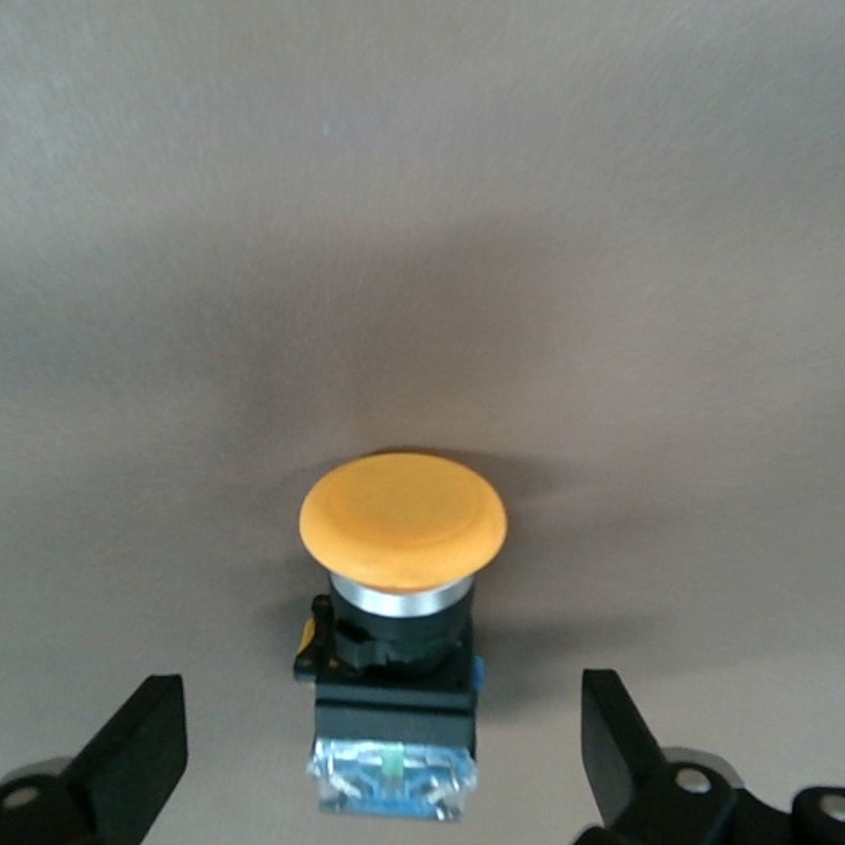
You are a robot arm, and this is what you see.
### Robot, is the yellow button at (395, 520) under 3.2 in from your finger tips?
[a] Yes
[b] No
a

